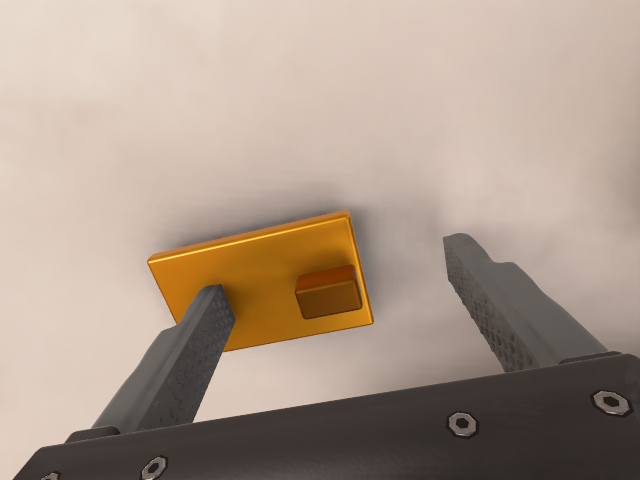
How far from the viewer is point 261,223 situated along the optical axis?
0.533 feet

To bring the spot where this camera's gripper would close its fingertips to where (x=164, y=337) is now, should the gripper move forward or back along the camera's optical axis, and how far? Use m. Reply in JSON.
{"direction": "back", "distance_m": 0.030}

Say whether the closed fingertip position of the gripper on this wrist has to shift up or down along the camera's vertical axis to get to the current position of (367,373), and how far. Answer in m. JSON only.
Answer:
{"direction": "down", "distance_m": 0.056}

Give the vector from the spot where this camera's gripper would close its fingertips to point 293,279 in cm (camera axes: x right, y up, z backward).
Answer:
(-1.7, 0.0, -0.1)

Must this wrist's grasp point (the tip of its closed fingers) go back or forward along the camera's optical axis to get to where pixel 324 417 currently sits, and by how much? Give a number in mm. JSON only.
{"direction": "back", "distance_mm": 91}

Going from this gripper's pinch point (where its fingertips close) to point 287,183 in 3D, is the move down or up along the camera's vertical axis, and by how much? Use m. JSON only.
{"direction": "up", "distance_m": 0.042}

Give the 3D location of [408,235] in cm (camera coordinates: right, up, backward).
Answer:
(4.1, 0.2, -16.3)

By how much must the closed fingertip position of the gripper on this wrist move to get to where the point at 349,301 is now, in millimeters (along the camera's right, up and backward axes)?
(6, -6, 14)

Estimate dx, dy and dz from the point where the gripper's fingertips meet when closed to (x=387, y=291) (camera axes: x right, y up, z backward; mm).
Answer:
(28, -8, -23)

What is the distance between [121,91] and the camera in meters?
0.14

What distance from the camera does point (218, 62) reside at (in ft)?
0.45

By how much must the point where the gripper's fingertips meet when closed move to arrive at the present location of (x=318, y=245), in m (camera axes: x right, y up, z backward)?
(-0.006, 0.015, 0.005)

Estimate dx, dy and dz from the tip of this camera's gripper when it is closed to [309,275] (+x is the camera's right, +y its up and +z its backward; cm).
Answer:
(-1.0, 0.3, 0.7)

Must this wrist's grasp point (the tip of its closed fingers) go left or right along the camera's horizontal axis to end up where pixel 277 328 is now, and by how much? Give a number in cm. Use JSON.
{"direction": "left", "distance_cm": 2.5}

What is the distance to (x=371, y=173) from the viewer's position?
152 millimetres

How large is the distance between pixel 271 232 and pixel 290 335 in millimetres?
51

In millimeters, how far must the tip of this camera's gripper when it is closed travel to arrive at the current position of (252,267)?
35

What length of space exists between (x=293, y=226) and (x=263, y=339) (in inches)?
2.29

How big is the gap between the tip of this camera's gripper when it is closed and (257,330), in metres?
0.04

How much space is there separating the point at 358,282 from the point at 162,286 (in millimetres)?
86
